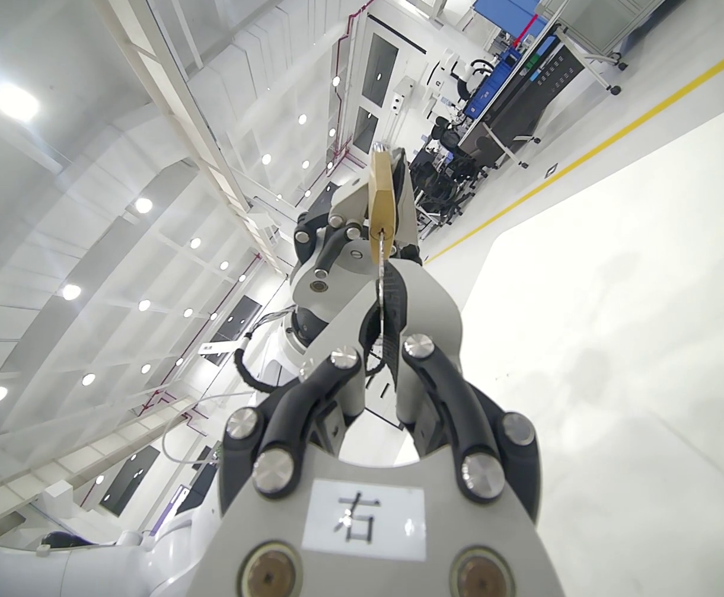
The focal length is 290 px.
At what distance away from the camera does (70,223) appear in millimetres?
2859

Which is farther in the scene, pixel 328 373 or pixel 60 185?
pixel 60 185

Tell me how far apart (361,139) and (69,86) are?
234.94 inches

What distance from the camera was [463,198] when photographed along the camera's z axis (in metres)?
4.95

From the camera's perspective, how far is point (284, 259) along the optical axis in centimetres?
729.0

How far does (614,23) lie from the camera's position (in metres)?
1.79

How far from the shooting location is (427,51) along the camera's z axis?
5193mm

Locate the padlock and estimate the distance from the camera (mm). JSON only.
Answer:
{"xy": [380, 204], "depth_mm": 164}

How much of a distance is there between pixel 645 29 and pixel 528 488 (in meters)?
3.69

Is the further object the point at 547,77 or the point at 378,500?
the point at 547,77

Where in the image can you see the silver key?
(381, 284)

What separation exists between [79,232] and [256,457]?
4.46 meters

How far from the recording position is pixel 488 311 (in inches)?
21.11

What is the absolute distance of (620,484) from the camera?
20.7 cm

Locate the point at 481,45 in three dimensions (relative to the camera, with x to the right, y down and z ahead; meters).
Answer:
(2.319, -4.884, 4.887)

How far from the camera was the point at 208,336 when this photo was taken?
6.95m

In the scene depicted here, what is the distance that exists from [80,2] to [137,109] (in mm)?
1211

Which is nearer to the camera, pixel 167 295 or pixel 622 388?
pixel 622 388

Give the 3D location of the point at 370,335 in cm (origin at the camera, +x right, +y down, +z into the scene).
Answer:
(0.3, 1.5, 12.3)
